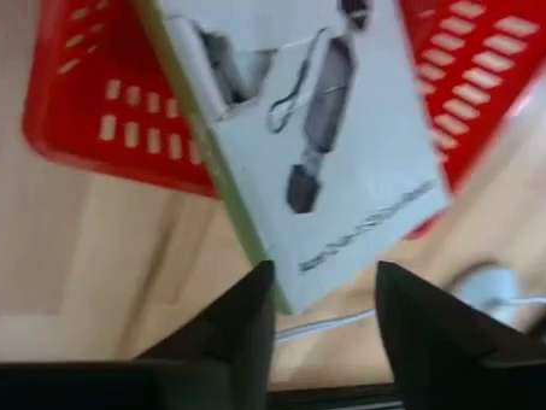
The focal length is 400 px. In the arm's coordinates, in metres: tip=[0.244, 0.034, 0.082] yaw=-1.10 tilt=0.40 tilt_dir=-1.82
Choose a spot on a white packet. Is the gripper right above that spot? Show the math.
White packet: at (298, 133)
Where the gripper would land: (306, 232)
Offset right in the image ≈ 0.001 m
Offset up in the image ≈ 0.029 m
Image right, in the arm's axes = (cos(yaw), sin(yaw)) = (cos(-1.10), sin(-1.10)) = (0.454, -0.891)
Image up, in the arm's axes = (-sin(yaw), cos(yaw)) = (0.891, 0.454)
Move = offset right * image right + offset up * image up = 0.001 * (0.454, -0.891) + 0.029 * (0.891, 0.454) = (0.026, 0.012) m
Goal = tip + move = (0.244, 0.034) + (0.026, 0.012) = (0.270, 0.046) m
Distance to move = sqrt(0.026^2 + 0.012^2) = 0.029 m
Lined up (within 0.02 m)? 0.029 >= 0.02, so no
